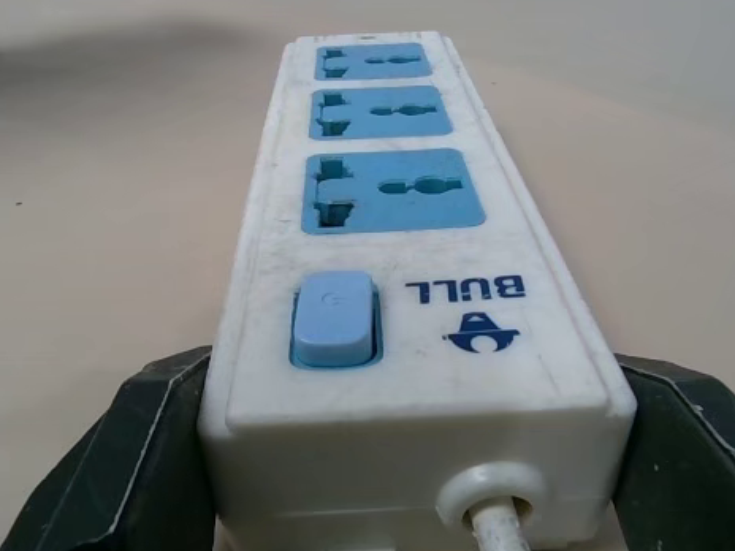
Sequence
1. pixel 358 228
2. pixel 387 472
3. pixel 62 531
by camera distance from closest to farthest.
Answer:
pixel 62 531, pixel 387 472, pixel 358 228

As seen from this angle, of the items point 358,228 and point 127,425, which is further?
point 358,228

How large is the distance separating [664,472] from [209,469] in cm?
5.5

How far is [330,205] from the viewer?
0.114 meters

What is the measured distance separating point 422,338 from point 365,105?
86mm

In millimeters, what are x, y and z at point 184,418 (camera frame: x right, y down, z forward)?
(-22, 17, 72)

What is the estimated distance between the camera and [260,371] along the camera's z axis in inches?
3.11

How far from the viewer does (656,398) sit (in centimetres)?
7.5

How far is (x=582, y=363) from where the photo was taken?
7.9 cm

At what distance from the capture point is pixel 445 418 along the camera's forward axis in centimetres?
7.4

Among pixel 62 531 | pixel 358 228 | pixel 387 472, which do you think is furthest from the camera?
pixel 358 228

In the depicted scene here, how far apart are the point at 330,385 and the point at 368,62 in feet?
0.422

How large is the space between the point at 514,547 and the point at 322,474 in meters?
0.025

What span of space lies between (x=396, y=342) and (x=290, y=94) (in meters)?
0.101

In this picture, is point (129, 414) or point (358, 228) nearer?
point (129, 414)

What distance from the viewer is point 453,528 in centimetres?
8.3

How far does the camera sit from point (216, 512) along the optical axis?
82mm

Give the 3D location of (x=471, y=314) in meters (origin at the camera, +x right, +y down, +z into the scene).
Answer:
(0.014, 0.005, 0.087)

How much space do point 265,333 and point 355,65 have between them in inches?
4.50

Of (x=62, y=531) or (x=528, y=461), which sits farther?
(x=528, y=461)

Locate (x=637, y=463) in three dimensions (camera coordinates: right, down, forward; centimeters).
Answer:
(3.4, 2.4, 7.8)

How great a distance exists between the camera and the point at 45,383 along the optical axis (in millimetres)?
119

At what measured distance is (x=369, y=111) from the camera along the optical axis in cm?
15.1
